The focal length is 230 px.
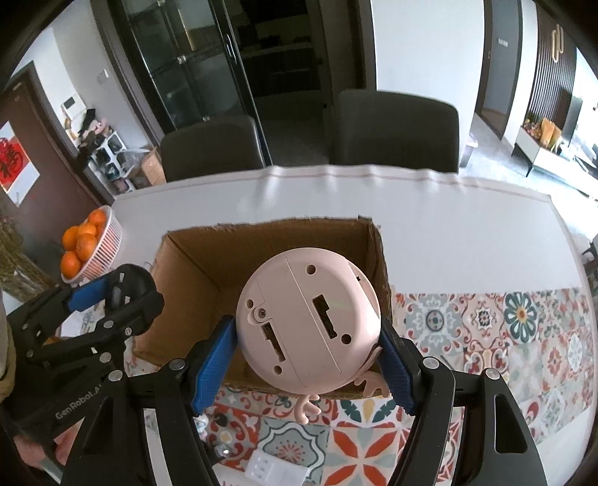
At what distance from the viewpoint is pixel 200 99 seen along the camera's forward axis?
3.804ft

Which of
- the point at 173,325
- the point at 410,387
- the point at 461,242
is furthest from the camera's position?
the point at 461,242

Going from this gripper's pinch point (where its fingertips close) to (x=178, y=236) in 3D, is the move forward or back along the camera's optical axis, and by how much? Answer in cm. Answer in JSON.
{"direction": "forward", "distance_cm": 11.1}

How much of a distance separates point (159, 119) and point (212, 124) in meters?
1.285

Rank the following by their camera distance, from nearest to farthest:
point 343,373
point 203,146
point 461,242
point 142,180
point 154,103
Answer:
point 343,373, point 461,242, point 203,146, point 154,103, point 142,180

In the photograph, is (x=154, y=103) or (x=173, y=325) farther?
(x=154, y=103)

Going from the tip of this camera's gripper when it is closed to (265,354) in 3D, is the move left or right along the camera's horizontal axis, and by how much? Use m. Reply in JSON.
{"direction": "left", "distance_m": 0.018}

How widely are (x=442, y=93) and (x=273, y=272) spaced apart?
54.76 inches

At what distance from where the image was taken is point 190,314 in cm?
27.9

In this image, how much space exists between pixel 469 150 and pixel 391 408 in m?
1.873

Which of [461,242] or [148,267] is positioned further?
[148,267]

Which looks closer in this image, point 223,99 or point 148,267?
point 148,267

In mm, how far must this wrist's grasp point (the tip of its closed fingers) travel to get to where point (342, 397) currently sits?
63

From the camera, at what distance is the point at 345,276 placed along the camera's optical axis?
97 millimetres

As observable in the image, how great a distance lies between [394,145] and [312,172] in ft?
0.915

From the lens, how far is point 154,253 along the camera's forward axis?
0.444 metres

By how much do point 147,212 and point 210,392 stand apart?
2.104ft

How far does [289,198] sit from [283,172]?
0.300 feet

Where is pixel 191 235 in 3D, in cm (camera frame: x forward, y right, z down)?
(23.6, -12.4, -2.5)

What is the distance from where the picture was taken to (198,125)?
0.528m

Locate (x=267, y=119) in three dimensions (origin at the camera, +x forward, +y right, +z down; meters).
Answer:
(2.244, -0.395, -1.549)

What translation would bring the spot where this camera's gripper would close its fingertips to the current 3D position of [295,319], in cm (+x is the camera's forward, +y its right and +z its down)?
(-3.3, -0.4, -1.0)

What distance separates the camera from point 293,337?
94mm

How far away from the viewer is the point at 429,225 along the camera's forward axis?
37.0 centimetres

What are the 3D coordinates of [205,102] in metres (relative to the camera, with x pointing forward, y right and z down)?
(1.183, -0.646, -1.036)

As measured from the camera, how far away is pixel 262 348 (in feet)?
0.314

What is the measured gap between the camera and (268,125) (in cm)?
214.9
